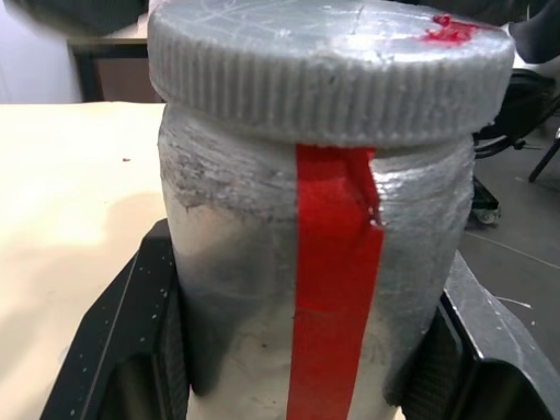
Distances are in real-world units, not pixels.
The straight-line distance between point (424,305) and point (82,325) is 2 inches.
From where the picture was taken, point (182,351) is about 3 inches away.
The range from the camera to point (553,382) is 2 inches.
